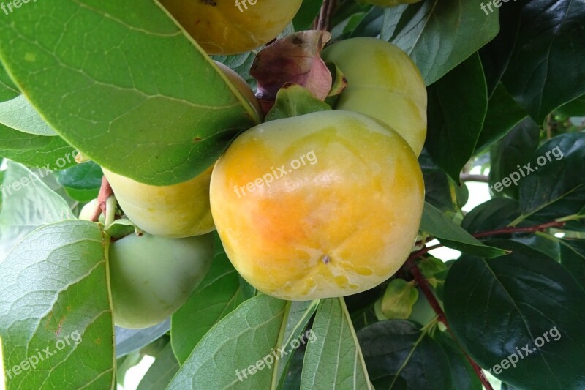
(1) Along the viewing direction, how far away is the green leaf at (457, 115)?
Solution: 376 mm
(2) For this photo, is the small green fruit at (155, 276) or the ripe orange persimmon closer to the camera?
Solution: the ripe orange persimmon
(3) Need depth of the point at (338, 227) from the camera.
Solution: 263 mm
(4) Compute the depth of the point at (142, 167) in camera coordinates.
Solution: 275 mm
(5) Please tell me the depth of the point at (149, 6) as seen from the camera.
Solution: 255 mm
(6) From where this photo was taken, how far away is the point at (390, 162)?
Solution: 267 mm
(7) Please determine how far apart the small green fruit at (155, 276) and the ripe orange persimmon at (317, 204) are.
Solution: 132 mm
